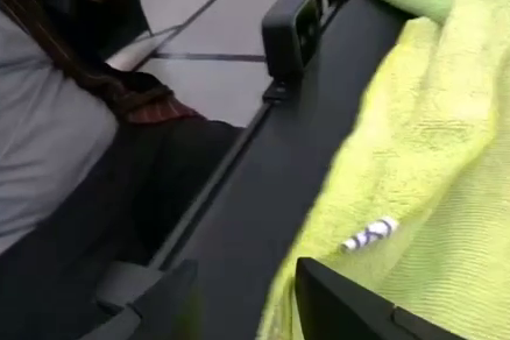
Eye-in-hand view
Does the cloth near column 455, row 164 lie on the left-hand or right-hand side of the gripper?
right
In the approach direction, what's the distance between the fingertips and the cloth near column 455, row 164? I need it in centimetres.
9
